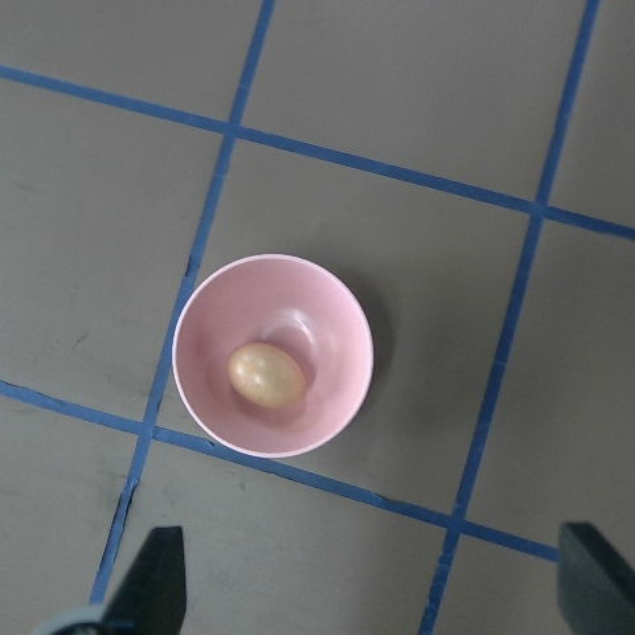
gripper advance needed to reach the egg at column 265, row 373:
27 centimetres
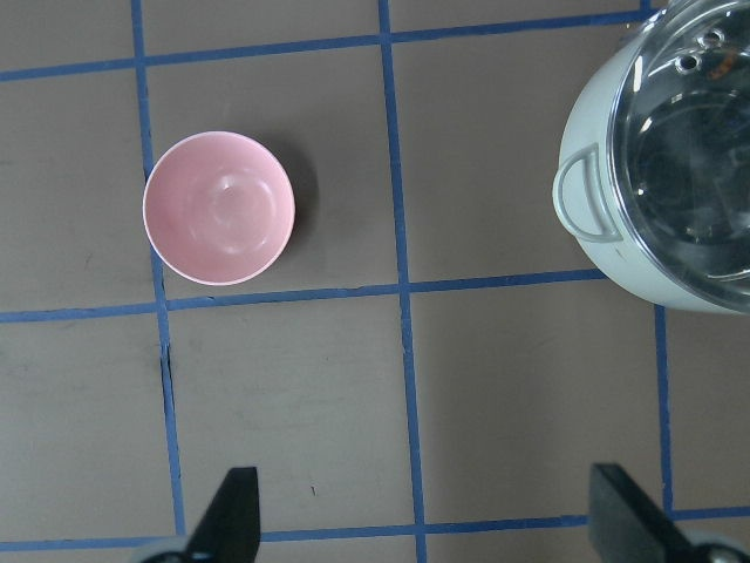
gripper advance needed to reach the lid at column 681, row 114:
32 centimetres
